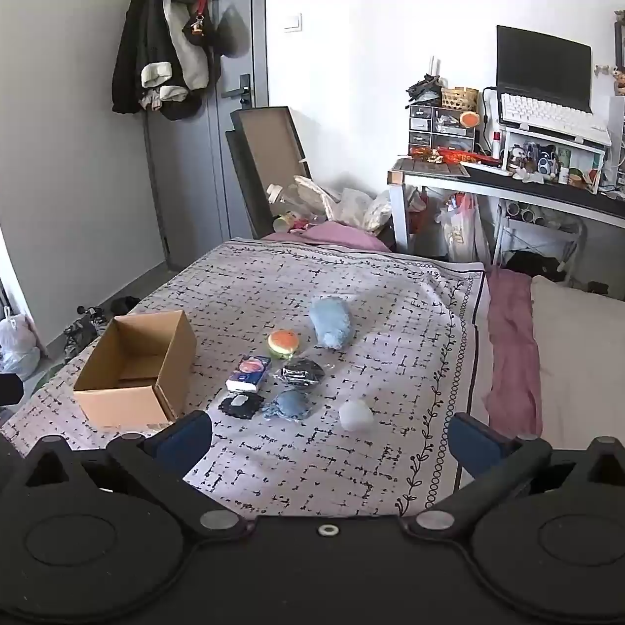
Q: Let me know the length of the blue plush at (330, 314). No need to be exact.
A: 9 cm
Q: Camera-to-blue-grey cloth at (291, 404) range? No need to be exact.
A: 52 cm
Q: Report the depth value at the cardboard box. No need to be exact.
A: 64 cm
Q: Across, is the blue plush at (330, 314) bigger than 3.2 cm? (Y/N)
A: Y
Q: The blue plush at (330, 314) is how far from the camera? No need to be exact.
A: 62 cm
